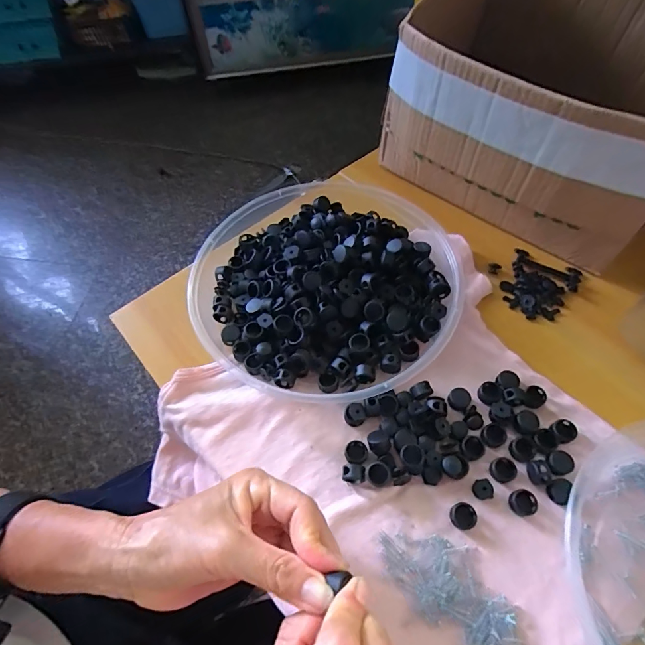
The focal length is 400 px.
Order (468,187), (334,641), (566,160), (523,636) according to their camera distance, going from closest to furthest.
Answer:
(334,641) → (523,636) → (566,160) → (468,187)

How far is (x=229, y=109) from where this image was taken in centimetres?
146.4

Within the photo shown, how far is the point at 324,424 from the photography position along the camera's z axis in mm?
321

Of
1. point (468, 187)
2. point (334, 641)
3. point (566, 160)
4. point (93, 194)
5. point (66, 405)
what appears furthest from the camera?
point (93, 194)

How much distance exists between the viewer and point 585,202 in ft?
1.11

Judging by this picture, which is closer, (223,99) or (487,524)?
(487,524)

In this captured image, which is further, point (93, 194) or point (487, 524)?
point (93, 194)

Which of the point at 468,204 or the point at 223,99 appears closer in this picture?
the point at 468,204

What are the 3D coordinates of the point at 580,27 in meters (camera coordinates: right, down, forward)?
(0.275, -0.314, 0.429)

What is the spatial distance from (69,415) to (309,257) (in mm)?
776

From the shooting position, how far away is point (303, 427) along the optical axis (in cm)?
32.1

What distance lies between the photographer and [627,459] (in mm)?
297

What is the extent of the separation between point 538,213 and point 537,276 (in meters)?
0.06

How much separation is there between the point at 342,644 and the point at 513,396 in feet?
0.71

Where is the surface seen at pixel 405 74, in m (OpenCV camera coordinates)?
(0.077, -0.228, 0.370)

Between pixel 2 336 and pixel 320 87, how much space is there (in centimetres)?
125.0

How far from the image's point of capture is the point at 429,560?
0.27 metres

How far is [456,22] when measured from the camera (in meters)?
0.43

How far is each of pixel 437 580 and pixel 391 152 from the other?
408mm

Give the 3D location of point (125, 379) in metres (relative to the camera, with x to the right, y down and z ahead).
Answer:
(-0.446, 0.129, 0.913)

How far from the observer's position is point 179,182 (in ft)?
4.09

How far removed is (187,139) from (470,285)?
1487 millimetres

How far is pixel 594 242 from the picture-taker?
1.198 feet
